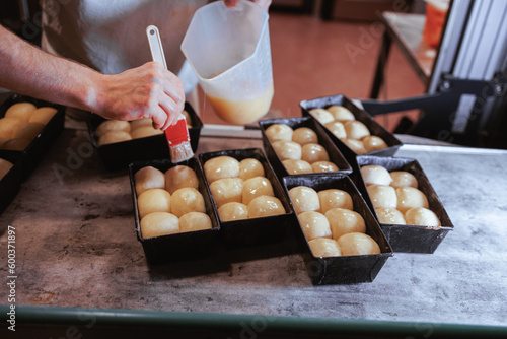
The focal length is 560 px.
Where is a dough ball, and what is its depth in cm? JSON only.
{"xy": [358, 245], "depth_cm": 61.8}
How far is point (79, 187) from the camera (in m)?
0.741
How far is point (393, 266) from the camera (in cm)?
65.4
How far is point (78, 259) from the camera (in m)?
0.634
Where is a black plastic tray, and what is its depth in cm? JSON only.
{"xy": [140, 145], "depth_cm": 75.0}
